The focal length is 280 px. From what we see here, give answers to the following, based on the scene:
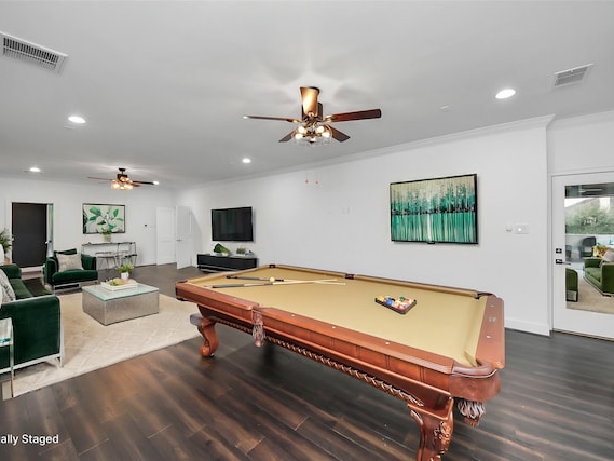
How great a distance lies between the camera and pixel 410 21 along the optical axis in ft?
5.72

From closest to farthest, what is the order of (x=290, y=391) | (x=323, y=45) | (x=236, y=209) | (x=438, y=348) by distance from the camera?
(x=438, y=348)
(x=323, y=45)
(x=290, y=391)
(x=236, y=209)

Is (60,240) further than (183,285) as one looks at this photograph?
Yes

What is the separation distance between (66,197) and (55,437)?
802 centimetres

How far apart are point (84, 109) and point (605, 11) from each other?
14.2ft

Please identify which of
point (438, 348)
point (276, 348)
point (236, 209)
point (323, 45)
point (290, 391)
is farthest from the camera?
point (236, 209)

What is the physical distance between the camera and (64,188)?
7642mm

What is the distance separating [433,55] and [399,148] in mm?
2409

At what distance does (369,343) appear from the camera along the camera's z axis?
1426mm

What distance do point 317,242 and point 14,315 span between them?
430cm

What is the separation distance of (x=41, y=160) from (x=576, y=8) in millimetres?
7452

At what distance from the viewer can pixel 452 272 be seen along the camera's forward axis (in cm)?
405

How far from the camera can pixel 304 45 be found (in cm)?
194

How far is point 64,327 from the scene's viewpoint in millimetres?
3671

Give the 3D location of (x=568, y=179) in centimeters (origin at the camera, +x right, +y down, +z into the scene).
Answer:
(325, -63, 351)

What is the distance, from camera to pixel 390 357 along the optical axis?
1.35m

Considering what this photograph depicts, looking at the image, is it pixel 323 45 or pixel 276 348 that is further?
pixel 276 348

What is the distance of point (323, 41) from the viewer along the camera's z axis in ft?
6.25

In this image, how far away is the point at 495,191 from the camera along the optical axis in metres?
3.70

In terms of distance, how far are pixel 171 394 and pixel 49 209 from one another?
8.10m

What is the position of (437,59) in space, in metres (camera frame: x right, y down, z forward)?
(1.00, -1.31, 2.16)

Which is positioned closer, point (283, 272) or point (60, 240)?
point (283, 272)

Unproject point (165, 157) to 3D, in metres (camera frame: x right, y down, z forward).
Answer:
(-2.58, -1.33, 5.09)
